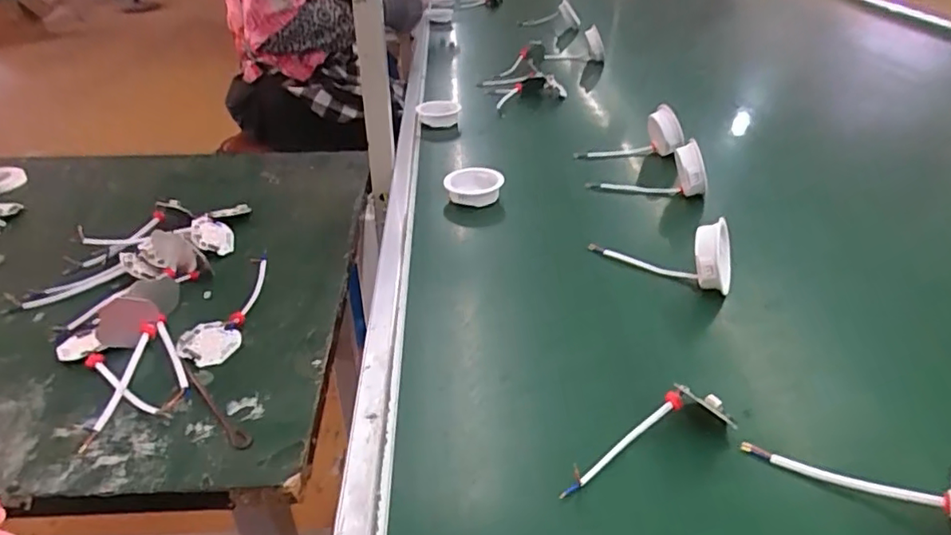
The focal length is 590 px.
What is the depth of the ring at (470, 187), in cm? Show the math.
Edge pixels: (443, 181), (504, 181)
Physical size ≈ 7.8 cm
Size in the image = 504 − 443 = 61 px
Distance from the camera = focal length × physical size ÷ size in the image = 590 × 7.8 ÷ 61 = 75.4 cm
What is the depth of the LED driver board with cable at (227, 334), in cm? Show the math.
Edge pixels: (177, 350), (267, 263)
Physical size ≈ 12.6 cm
Size in the image = √((267 − 177)² + (350 − 263)²) = 125 px
Distance from the camera = focal length × physical size ÷ size in the image = 590 × 12.6 ÷ 125 = 59.5 cm
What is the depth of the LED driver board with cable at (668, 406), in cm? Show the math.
Edge pixels: (559, 498), (737, 425)
Physical size ≈ 13.7 cm
Size in the image = √((737 − 559)² + (498 − 425)²) = 192 px
Distance from the camera = focal length × physical size ÷ size in the image = 590 × 13.7 ÷ 192 = 42.1 cm
